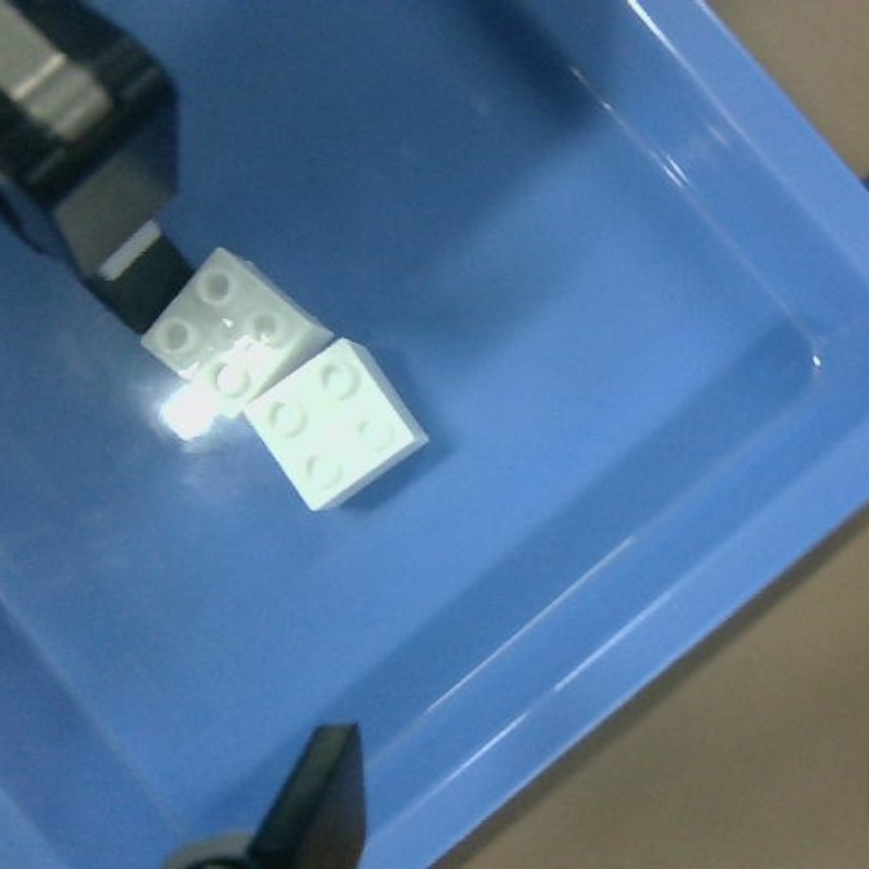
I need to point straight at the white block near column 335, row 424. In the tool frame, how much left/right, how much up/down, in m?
Left by 0.07 m; up by 0.05 m.
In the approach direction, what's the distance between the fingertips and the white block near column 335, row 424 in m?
0.06 m.
